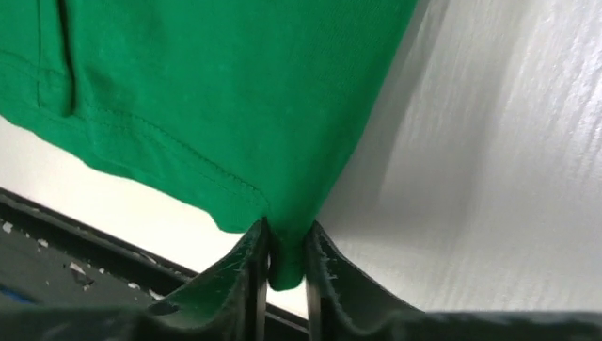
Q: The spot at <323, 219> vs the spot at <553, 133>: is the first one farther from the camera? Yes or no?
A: yes
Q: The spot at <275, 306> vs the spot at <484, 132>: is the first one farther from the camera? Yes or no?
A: yes
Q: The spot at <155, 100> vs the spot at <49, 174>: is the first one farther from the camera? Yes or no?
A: no
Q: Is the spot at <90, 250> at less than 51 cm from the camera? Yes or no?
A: yes
